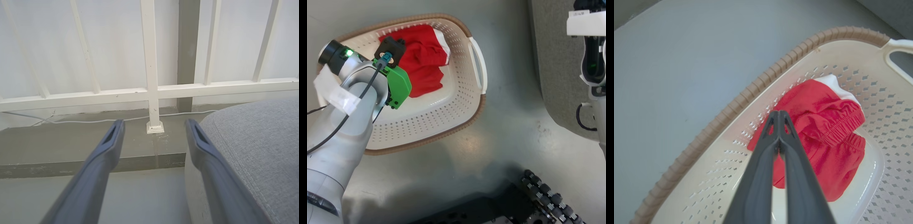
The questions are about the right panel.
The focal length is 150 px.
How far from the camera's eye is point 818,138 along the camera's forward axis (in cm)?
15.2

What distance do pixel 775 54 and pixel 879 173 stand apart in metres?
0.279

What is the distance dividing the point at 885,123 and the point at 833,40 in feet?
0.457

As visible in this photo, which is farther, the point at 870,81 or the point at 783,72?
the point at 870,81

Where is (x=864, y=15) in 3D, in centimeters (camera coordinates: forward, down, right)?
(28.7, -20.1, 20.9)

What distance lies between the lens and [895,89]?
0.152 meters

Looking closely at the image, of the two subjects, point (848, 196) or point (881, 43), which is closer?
point (881, 43)

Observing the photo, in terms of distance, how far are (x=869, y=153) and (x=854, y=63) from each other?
16.2 centimetres

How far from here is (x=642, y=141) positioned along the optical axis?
259 mm

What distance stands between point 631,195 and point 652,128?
0.106m

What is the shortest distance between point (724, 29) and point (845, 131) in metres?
0.312

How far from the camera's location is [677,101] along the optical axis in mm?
279

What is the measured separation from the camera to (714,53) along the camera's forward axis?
12.05 inches

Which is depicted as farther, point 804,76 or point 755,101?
point 804,76

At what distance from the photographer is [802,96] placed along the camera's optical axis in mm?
156

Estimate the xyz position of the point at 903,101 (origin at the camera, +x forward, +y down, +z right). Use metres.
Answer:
(0.153, -0.012, 0.155)

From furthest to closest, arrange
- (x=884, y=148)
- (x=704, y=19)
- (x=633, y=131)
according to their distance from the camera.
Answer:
(x=704, y=19), (x=633, y=131), (x=884, y=148)

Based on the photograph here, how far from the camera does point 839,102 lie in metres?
0.144

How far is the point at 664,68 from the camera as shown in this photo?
294 mm

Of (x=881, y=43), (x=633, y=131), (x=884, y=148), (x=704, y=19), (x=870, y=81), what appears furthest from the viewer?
(x=704, y=19)

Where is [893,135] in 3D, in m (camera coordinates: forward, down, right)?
(0.189, 0.032, 0.175)

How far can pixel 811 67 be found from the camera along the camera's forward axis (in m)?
0.153

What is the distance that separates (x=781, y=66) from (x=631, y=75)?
12.24 inches
